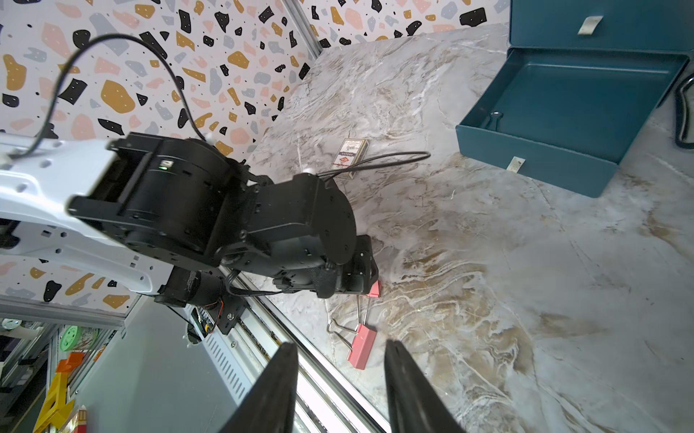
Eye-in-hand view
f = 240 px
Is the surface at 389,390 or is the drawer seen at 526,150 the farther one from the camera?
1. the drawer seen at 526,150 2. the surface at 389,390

1

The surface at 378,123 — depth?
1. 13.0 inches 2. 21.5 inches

2

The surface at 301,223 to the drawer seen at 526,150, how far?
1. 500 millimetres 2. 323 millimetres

2

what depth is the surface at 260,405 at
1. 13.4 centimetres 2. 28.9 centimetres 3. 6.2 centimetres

3

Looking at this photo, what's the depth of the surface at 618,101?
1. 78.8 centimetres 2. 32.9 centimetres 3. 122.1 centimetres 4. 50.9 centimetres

2

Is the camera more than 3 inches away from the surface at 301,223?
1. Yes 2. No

1

